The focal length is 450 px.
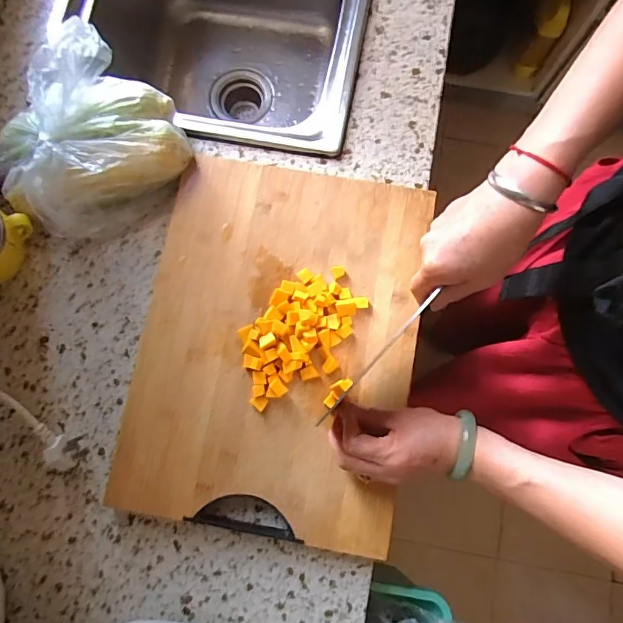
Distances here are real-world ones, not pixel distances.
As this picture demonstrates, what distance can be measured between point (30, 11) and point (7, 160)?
0.24m

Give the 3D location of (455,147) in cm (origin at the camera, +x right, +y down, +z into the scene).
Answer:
(45.6, -51.8, 144.0)

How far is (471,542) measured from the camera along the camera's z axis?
47.54 inches

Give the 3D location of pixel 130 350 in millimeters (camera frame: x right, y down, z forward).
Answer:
(-205, 45, 503)

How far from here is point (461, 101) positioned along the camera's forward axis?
1359 millimetres

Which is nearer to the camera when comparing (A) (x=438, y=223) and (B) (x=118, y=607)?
(A) (x=438, y=223)

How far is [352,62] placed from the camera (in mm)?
576

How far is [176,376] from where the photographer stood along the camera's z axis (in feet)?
1.54

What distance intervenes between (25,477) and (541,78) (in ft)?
4.89

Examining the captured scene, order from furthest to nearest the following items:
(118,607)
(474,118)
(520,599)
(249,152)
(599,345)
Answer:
(474,118) → (520,599) → (249,152) → (118,607) → (599,345)

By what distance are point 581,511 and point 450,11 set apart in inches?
23.44

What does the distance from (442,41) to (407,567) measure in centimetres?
117.7

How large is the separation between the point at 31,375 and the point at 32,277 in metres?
0.11

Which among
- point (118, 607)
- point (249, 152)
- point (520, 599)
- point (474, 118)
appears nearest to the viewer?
point (118, 607)

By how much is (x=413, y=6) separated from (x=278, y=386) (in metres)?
0.52

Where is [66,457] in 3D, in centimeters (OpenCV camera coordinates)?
(-25.4, 15.2, 45.8)

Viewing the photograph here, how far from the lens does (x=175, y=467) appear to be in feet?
1.46

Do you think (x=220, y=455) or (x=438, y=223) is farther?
(x=220, y=455)

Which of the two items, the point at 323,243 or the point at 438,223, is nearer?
the point at 438,223

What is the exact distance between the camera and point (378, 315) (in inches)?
19.27

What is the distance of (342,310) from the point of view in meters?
0.48

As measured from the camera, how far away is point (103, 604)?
0.45 m

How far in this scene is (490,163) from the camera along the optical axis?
4.798 feet
